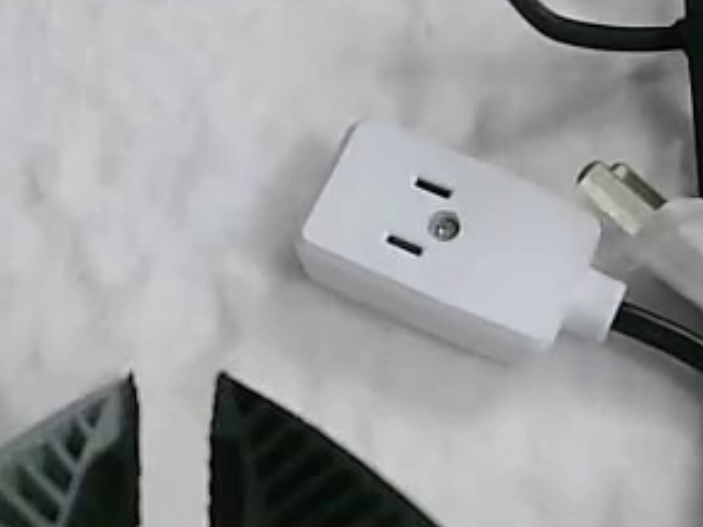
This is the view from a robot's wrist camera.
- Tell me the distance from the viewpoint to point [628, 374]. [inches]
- It's 8.2 inches away.
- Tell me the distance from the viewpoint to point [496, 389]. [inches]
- It's 8.3 inches away.
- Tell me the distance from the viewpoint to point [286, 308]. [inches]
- It's 8.6 inches away.
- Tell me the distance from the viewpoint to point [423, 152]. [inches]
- It's 8.2 inches away.
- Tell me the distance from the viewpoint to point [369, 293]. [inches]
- It's 8.3 inches away.
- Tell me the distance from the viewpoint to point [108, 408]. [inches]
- It's 4.9 inches away.
